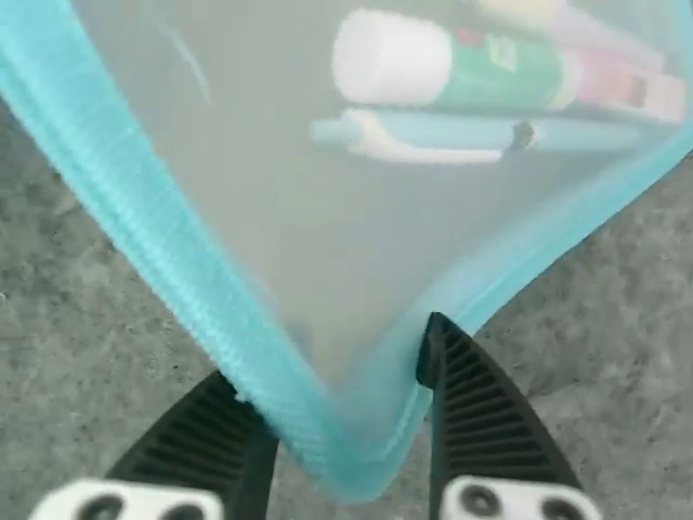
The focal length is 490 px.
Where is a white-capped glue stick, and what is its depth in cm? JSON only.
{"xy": [433, 60], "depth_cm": 16.2}
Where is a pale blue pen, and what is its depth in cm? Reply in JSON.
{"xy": [455, 132], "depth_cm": 16.8}
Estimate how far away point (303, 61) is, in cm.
15.7
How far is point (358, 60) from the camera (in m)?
0.16
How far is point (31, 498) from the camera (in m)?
0.18
